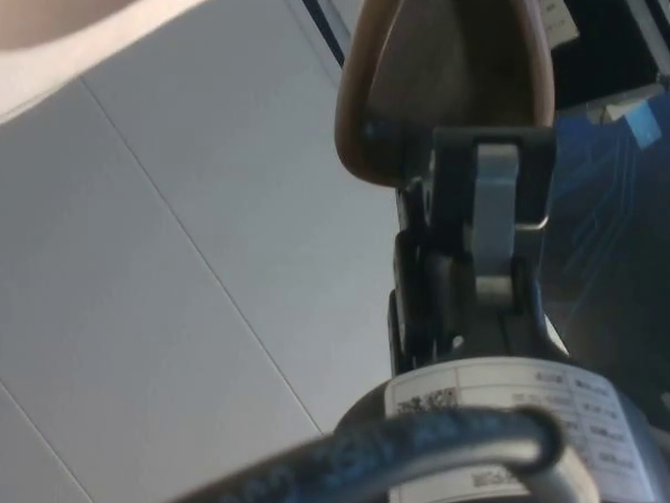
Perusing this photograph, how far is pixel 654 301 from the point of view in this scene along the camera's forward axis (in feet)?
7.326

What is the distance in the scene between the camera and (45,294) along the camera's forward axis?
107.0 cm

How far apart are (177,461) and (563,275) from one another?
1.467 meters

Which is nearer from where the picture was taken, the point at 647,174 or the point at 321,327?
the point at 321,327

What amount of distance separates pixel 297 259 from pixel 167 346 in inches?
10.19

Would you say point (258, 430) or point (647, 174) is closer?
point (258, 430)

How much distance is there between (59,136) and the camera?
1062 mm

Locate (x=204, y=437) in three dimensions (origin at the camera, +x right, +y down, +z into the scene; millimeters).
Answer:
(-218, 311, 1127)

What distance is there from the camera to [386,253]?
3.950 feet

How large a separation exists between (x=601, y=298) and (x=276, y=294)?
141.5 cm

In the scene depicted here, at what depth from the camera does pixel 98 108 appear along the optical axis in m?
1.076

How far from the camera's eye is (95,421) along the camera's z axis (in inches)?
42.78

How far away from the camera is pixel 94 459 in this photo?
108.6 cm

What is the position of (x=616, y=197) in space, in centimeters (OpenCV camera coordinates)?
(91.5, -17.5, 221.7)

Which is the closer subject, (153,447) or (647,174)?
(153,447)

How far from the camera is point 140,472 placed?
110.4 cm

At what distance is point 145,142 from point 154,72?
11.2cm

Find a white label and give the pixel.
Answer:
[498,384]
